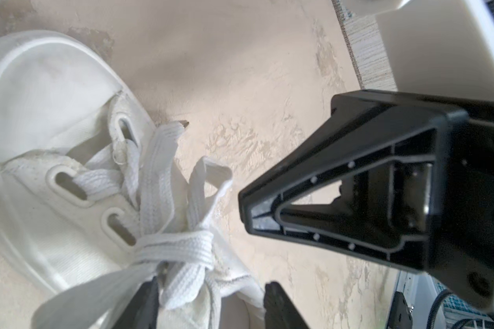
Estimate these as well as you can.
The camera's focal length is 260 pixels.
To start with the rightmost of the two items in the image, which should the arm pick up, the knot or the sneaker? the knot
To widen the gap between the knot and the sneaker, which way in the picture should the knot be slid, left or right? right
